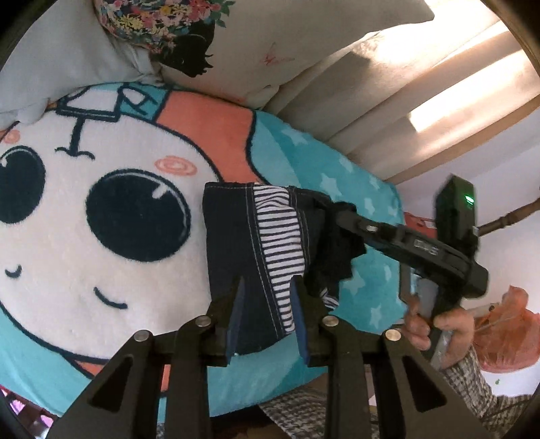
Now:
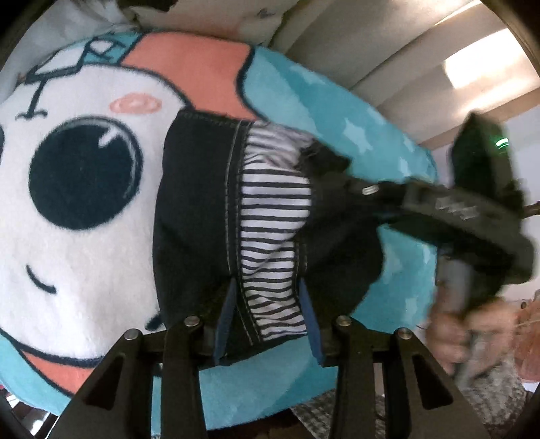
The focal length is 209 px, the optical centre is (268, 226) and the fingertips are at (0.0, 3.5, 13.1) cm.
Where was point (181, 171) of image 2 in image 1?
[218, 226]
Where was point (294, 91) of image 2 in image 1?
[284, 154]
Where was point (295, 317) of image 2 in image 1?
[289, 320]
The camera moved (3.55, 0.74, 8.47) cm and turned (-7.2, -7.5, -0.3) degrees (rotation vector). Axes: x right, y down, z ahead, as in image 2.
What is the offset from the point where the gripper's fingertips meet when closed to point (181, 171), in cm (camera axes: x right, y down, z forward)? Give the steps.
In image 1: (218, 226)
Lens distortion: too large to triangulate
Estimated depth ~ 11.3 cm
Right of the camera ~ -5.1 cm
Down from the camera ~ -3.3 cm
Offset = (right, down, depth) - fingertips = (-5.1, -3.3, 11.3) - (0.0, 3.5, 13.1) = (-5.1, -6.8, -1.8) cm
Between the fingers? no
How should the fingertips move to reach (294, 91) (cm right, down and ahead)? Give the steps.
In image 1: (284, 154)
Lens distortion: too large to triangulate
Estimated depth ~ 20.6 cm
Right of the camera ~ 3.1 cm
Down from the camera ~ -15.8 cm
Offset = (right, down, depth) - fingertips = (3.1, -15.8, 20.6) - (0.0, 3.5, 13.1) = (3.1, -19.3, 7.5) cm
Between the fingers? no
